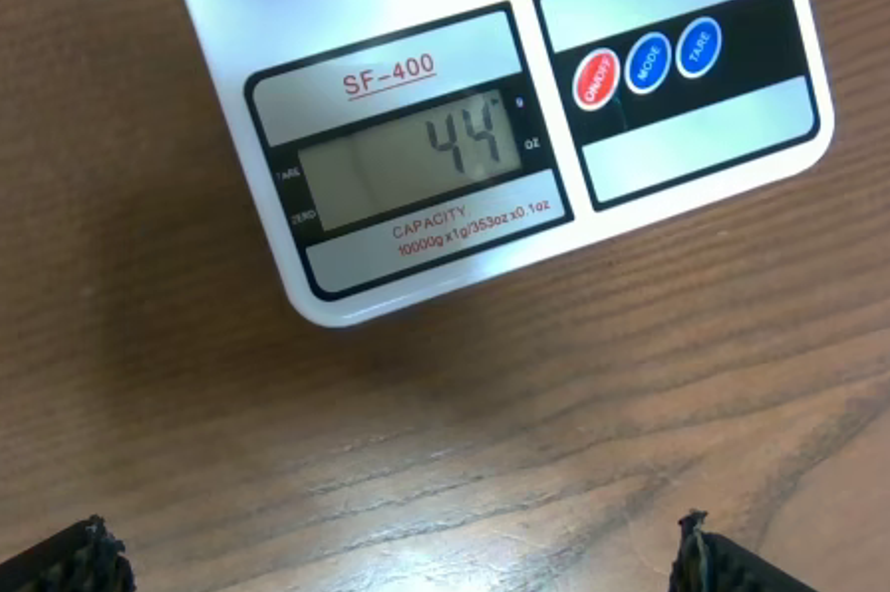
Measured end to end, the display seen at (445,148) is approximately 5.1 centimetres.
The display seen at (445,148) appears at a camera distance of 15.4 centimetres.
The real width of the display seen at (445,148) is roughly 1.9 centimetres.
